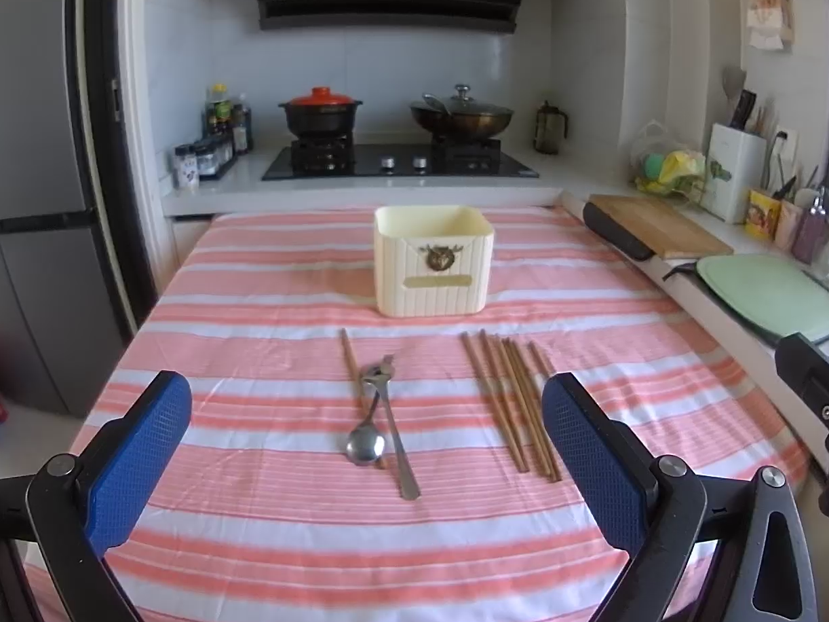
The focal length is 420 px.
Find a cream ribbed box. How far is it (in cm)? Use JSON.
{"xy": [433, 252], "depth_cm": 55.6}
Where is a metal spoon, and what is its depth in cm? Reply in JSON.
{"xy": [365, 442], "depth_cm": 38.5}
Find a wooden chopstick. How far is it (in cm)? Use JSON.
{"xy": [482, 377], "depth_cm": 47.7}
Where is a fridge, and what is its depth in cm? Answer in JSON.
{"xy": [30, 264], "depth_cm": 96.4}
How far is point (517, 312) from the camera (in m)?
0.601
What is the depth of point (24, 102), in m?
0.770
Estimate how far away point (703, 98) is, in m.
0.825
